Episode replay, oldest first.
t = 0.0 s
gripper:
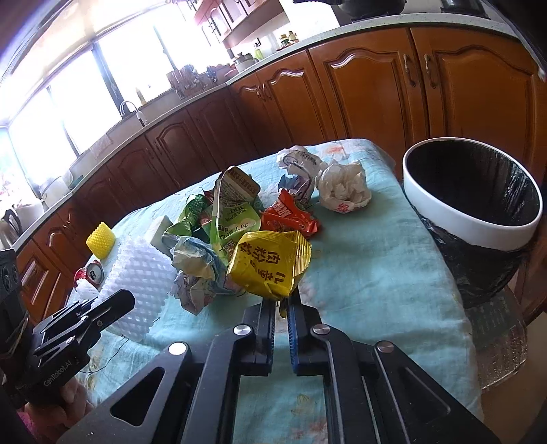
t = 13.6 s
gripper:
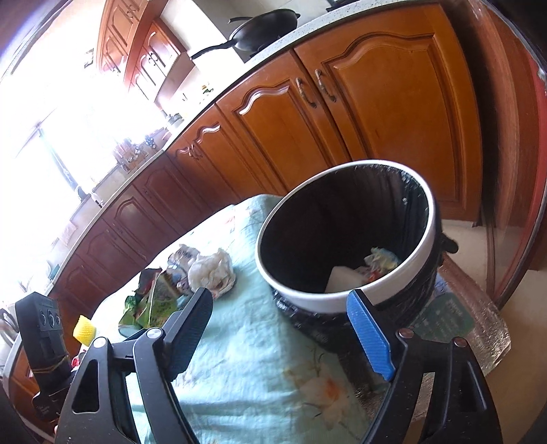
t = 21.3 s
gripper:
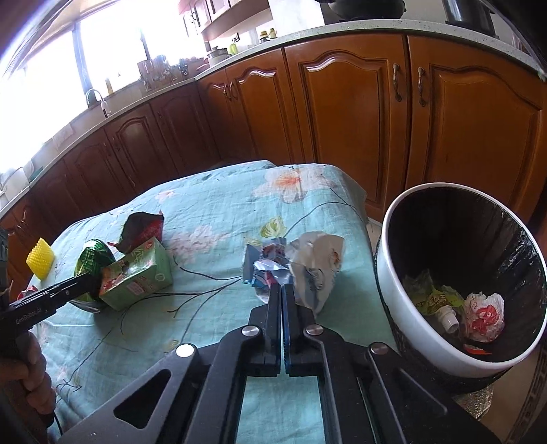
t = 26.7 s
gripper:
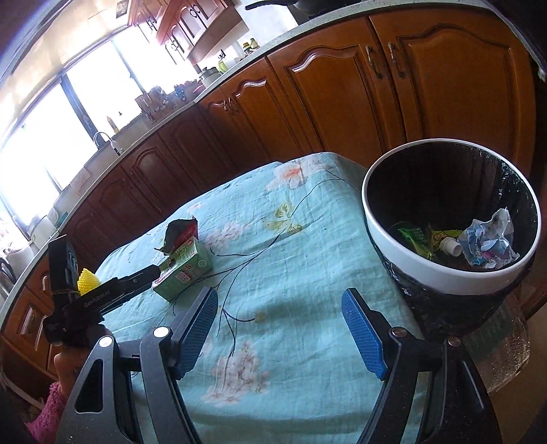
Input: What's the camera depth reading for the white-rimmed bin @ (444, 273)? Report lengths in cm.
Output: 10
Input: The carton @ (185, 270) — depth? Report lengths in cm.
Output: 25
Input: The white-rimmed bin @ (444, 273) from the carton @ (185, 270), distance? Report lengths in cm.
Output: 27
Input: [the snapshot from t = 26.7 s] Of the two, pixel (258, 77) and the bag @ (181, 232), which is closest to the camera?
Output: bag @ (181, 232)
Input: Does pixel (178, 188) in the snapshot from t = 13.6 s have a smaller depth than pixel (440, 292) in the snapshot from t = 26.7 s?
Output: no
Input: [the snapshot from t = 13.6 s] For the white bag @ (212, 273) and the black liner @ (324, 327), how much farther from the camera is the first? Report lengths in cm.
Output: 8
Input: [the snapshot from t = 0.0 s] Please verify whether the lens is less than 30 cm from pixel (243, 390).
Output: yes
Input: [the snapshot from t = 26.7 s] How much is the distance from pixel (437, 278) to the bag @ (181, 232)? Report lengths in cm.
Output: 30
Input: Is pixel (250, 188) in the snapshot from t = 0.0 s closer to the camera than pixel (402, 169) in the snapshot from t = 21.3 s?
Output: yes
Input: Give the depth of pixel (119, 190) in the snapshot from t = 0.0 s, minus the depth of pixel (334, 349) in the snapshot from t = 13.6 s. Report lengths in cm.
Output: 100
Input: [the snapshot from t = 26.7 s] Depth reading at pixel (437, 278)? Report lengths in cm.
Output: 11
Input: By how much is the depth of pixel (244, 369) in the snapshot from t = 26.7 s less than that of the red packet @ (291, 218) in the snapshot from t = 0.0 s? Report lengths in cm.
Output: 6
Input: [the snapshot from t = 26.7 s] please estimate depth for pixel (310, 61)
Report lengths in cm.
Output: 54
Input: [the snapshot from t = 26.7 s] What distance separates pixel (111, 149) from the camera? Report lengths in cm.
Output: 133
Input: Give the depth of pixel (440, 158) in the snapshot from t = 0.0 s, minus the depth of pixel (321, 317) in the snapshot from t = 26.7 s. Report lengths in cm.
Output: 8
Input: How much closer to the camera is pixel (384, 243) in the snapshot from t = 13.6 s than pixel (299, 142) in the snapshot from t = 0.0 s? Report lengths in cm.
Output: 87
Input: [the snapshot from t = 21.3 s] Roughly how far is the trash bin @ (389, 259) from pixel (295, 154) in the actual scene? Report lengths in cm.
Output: 87
